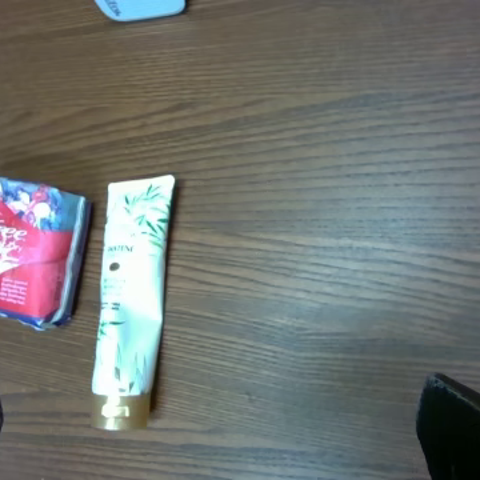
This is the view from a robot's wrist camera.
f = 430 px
need to line the fingers up with the tube @ <140, 198>, which way, left or right?
Options: right | left
Answer: left
Along the approach vector, what's the offset from the TCP to the tube @ <140, 198>?
Options: 29.0 centimetres | 58.3 centimetres
Answer: 29.0 centimetres
